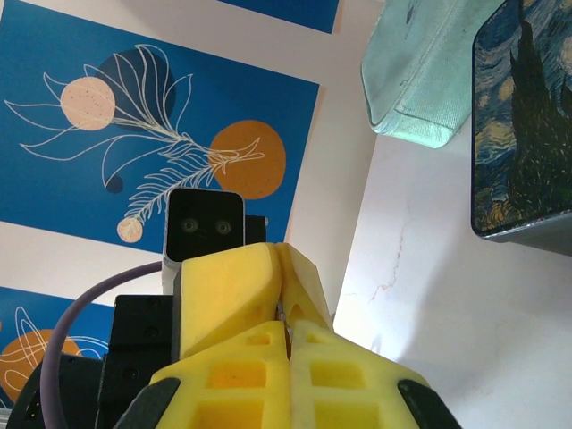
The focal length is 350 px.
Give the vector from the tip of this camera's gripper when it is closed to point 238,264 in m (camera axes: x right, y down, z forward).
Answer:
(-0.015, -0.019, 0.008)

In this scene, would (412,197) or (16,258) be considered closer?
(412,197)

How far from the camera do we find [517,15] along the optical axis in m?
0.237

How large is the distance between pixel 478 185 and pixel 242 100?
1.851 ft

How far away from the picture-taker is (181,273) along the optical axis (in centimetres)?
11.3

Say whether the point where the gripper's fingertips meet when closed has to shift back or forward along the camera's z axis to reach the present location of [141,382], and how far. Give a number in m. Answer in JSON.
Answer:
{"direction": "forward", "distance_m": 0.047}

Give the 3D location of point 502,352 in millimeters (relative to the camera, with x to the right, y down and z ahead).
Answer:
(183, 115, 291)

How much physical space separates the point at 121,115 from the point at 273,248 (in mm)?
700

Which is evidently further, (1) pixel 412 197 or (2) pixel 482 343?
(1) pixel 412 197

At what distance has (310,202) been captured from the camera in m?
0.737

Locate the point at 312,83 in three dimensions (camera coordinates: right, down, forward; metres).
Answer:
(0.058, -0.272, 0.726)

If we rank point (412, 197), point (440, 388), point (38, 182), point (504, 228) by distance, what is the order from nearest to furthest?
1. point (504, 228)
2. point (440, 388)
3. point (412, 197)
4. point (38, 182)

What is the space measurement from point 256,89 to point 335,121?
176 millimetres

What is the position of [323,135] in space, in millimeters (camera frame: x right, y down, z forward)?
(83, -165, 734)

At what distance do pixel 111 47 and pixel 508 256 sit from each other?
0.748 meters

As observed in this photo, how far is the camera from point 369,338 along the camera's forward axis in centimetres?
53.6

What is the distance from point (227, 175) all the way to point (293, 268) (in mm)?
637

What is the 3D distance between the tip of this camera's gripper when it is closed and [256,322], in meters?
0.010

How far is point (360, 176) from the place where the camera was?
0.745 m

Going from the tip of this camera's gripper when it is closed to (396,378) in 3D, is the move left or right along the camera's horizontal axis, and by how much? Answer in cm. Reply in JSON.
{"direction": "right", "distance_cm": 1.9}

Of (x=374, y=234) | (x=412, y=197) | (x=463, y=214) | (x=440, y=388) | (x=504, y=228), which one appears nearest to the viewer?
(x=504, y=228)

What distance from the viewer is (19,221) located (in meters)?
0.673

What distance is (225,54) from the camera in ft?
2.315

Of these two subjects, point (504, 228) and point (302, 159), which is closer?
point (504, 228)

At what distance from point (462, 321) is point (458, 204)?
5.05 inches

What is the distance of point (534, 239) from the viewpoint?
207mm

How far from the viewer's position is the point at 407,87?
0.392 metres
